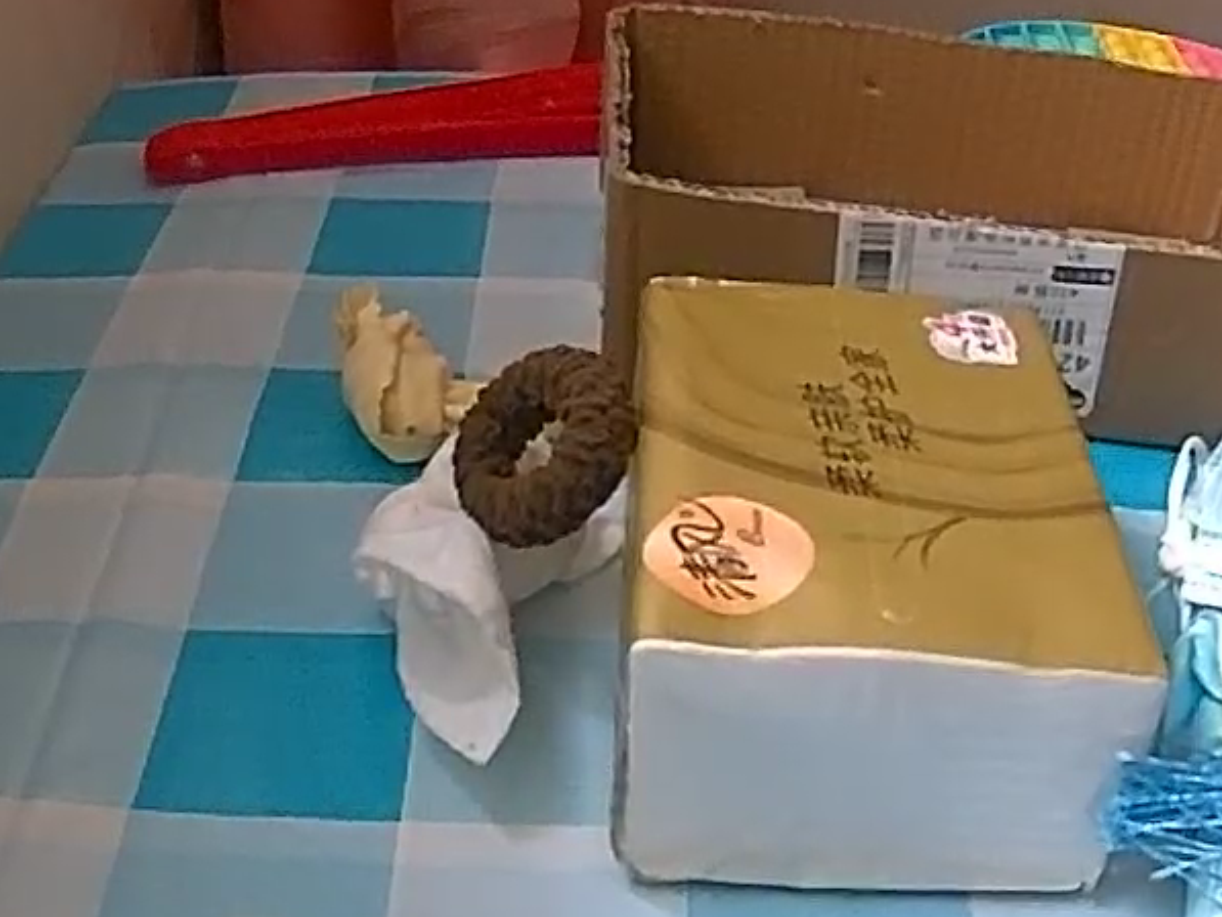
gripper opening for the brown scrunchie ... 4 cm
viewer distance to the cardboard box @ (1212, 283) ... 37 cm
